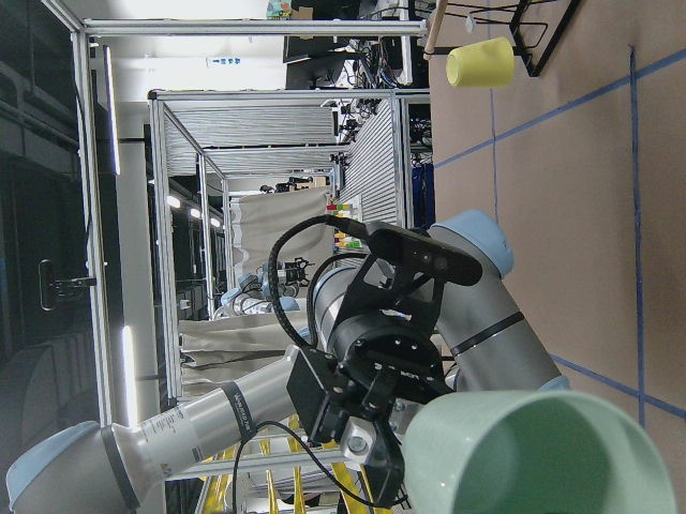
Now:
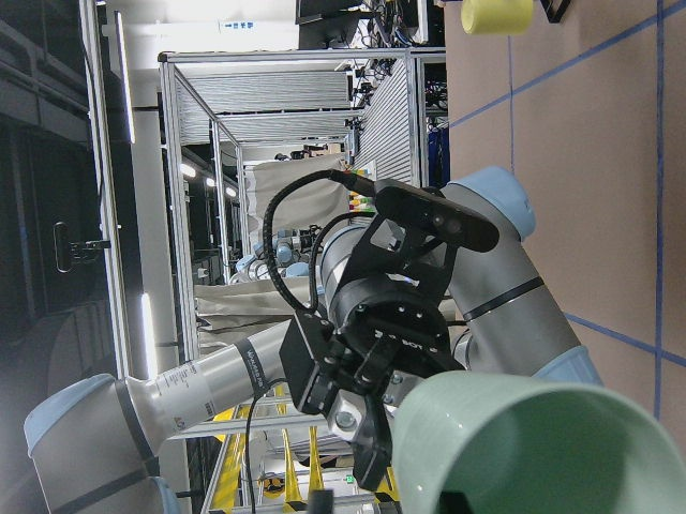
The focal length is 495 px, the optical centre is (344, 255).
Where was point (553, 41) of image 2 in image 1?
[533, 93]
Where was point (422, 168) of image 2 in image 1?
[407, 203]
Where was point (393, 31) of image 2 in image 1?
[379, 72]
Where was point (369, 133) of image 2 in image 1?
[354, 168]
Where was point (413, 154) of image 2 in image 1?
[398, 191]
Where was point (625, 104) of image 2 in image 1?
[602, 156]
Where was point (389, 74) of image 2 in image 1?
[374, 113]
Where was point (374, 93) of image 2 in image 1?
[359, 130]
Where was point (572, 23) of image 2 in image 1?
[551, 77]
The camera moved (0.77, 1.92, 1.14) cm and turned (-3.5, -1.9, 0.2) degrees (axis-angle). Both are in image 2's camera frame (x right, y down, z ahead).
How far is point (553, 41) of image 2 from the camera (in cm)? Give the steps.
Same point in image 1: (533, 93)
Lens distortion: small
With the camera's turn undone = (533, 93) rotated by (3.5, 1.9, -0.2) degrees = (556, 56)
Parallax in y = 56 - 41 = 15 px
Pixels from centre = 56 - 255 = -199 px
Depth = (focal length * move down - pixels from centre * move ahead) / parallax = (495 * 1.92 - (-199) * 1.14) / 15 = (950.4 - (-226.86)) / 15 = 1177.26 / 15 = 78.5 cm
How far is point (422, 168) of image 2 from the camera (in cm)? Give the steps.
Same point in image 1: (407, 203)
Lens distortion: small
With the camera's turn undone = (407, 203) rotated by (3.5, 1.9, -0.2) degrees = (424, 172)
Parallax in y = 172 - 168 = 4 px, too small to triangulate
Depth by eye: about 204.0 cm
